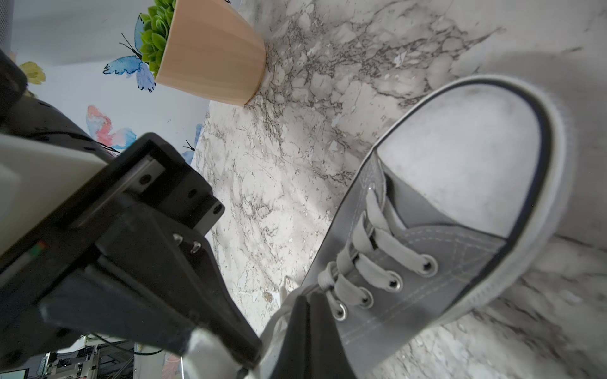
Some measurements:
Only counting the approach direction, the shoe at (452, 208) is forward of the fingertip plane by 12 mm.
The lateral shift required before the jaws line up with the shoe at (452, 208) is 59 mm to the right.
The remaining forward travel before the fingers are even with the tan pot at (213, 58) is 248 mm.
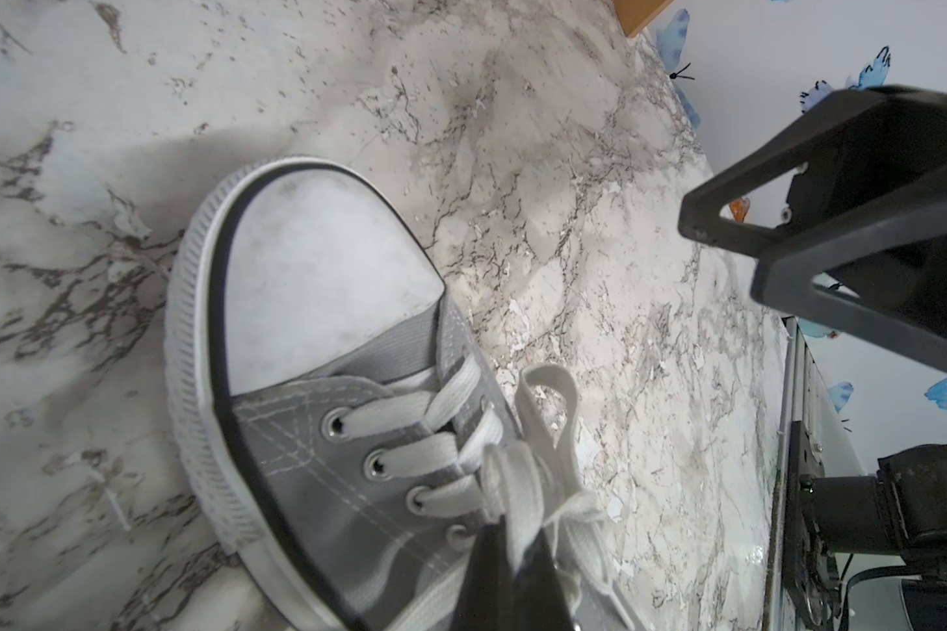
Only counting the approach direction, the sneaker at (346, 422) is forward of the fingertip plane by 26 mm.
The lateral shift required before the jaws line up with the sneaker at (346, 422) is 42 mm to the left.
